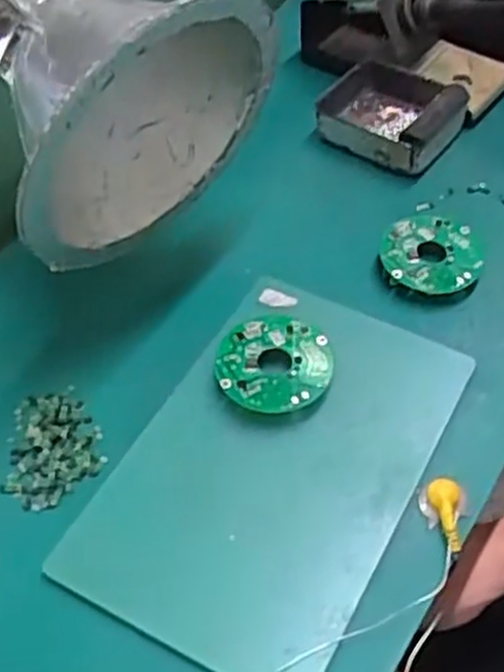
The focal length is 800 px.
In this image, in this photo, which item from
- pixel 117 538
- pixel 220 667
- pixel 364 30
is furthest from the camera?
pixel 364 30

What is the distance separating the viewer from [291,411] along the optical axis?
17.05 inches

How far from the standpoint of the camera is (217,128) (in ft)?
1.618

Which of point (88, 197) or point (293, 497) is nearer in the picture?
point (293, 497)

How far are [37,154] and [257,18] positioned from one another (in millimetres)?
139

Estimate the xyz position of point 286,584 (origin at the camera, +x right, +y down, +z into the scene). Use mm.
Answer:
(17, 120, 385)

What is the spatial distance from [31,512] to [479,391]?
0.251 meters

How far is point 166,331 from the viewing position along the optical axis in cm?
48.9

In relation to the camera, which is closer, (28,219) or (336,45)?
(28,219)

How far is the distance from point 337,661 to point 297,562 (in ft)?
0.166

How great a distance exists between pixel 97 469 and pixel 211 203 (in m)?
0.188

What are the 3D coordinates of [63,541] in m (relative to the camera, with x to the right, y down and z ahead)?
(-0.095, 0.103, 0.407)

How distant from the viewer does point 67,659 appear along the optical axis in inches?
14.64

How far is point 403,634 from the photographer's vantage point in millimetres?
361

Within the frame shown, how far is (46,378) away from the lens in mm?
472

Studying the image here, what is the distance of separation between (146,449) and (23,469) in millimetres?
66

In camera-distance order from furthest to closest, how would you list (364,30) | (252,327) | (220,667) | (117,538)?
(364,30) → (252,327) → (117,538) → (220,667)

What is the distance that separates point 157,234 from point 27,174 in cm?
14.1

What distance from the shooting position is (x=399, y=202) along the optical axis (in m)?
0.553

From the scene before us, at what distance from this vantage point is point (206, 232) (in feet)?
1.699

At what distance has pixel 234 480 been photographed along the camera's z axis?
1.368ft

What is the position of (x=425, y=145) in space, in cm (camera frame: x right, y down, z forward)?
(12.0, -13.1, 54.5)

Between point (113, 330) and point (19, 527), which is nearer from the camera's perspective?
point (19, 527)
